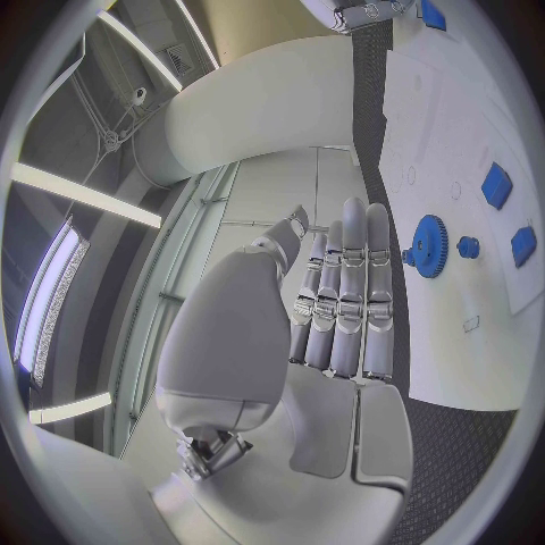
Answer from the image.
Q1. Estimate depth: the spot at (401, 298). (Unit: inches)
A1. The spot at (401, 298) lies at roughly 7.6 in from the camera.

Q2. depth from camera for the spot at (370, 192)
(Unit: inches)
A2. In camera coordinates, the spot at (370, 192) has a depth of 12.9 in.

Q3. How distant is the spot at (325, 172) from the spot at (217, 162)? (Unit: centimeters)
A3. The actual distance between the spot at (217, 162) and the spot at (325, 172) is close to 110.4 cm.

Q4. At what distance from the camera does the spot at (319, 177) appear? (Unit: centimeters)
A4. The spot at (319, 177) sits 126.0 cm from the camera.

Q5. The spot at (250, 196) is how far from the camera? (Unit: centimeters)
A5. The camera sees the spot at (250, 196) at a depth of 137.7 cm.

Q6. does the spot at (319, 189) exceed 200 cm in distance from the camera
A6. No

